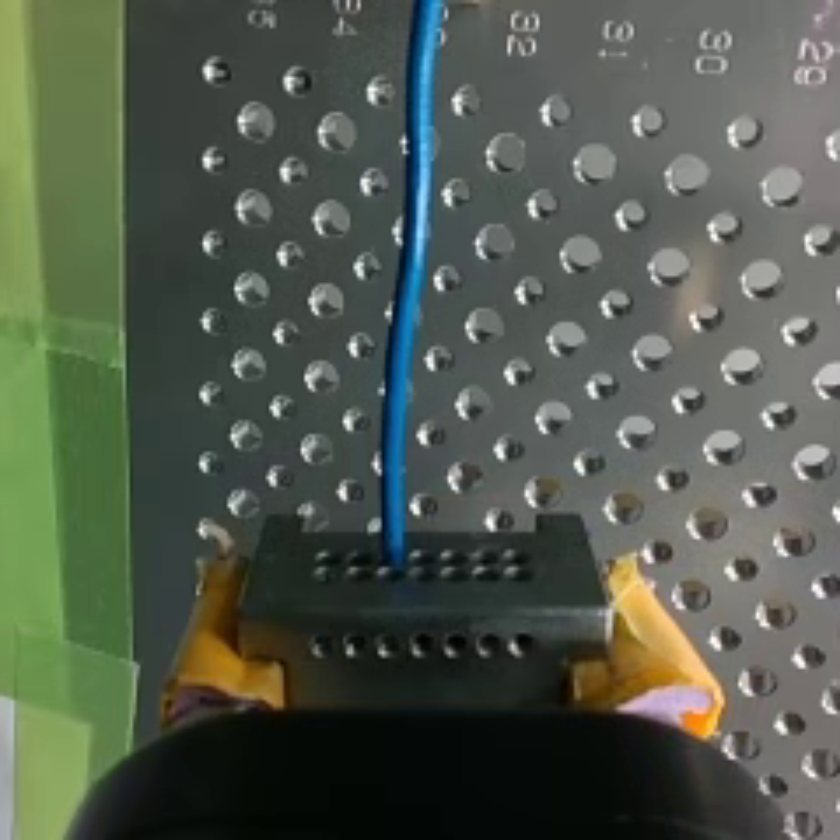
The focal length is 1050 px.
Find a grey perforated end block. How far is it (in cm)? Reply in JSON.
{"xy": [453, 631], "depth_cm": 11.3}
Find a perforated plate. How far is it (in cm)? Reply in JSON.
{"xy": [782, 313], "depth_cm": 23.4}
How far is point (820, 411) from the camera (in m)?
0.24
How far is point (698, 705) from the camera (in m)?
0.11
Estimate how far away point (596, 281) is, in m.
0.24
